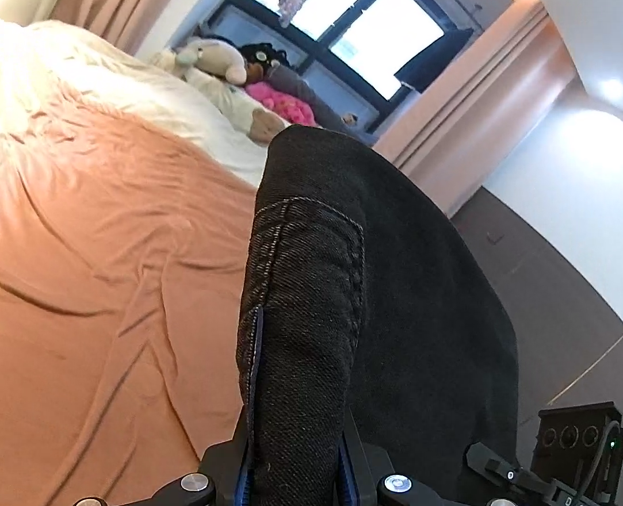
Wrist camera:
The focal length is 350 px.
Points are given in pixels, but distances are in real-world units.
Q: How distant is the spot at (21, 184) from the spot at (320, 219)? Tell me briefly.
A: roughly 0.601 meters
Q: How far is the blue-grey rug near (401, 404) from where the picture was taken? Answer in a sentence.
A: I can't answer that: there isn't a blue-grey rug in the photo.
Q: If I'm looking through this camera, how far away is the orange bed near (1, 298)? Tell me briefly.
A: 0.299 meters or so.
